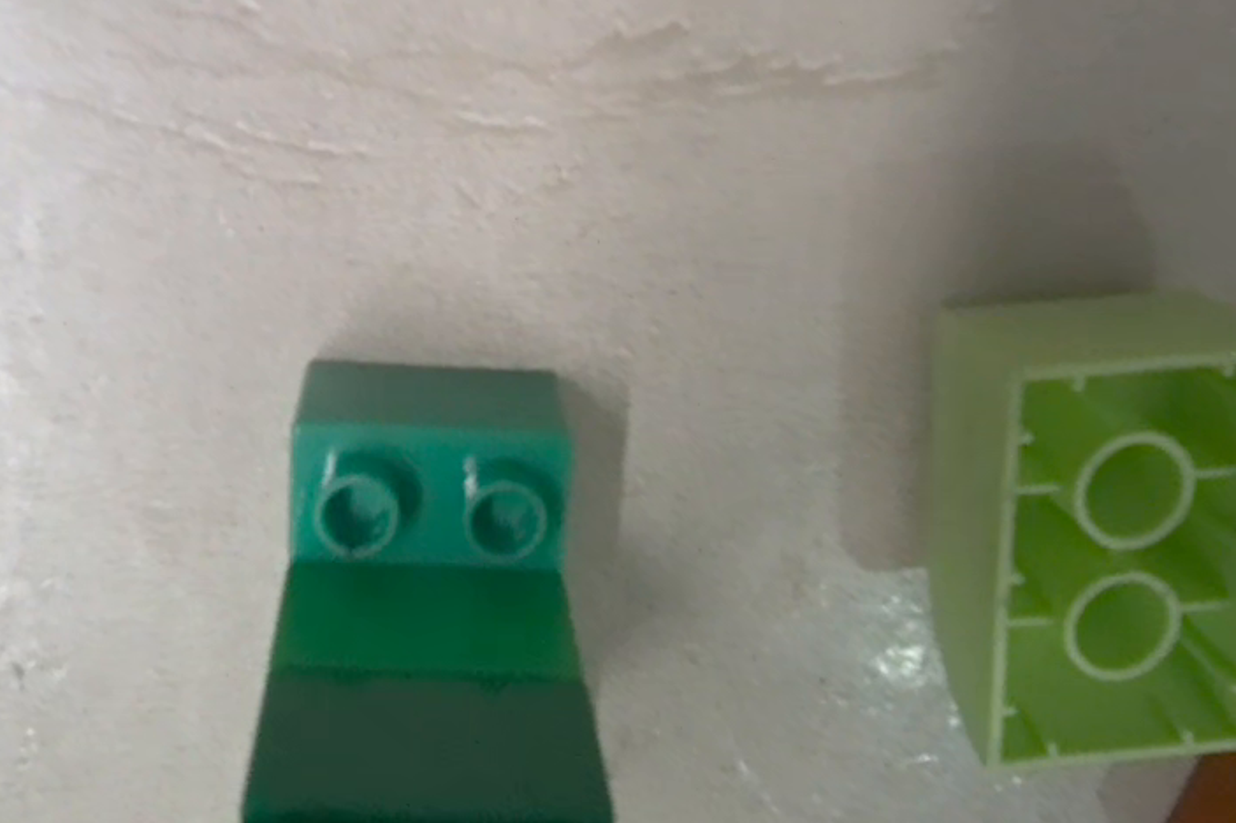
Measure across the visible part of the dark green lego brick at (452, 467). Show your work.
Real span ≈ 3.1 cm
Opposite edges: (292, 459), (569, 473)
Apparent span = √((569 - 292)² + (473 - 459)²) = 277 px
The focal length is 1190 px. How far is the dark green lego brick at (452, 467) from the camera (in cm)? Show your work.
Distance from the camera = focal length × real span / apparent span = 1190 × 3.1 / 277 = 13.3 cm
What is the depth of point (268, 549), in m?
0.154
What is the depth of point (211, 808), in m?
0.165
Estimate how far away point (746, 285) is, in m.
0.147
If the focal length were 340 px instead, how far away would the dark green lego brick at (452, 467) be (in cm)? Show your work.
Distance from the camera = focal length × real span / apparent span = 340 × 3.1 / 277 = 3.8 cm
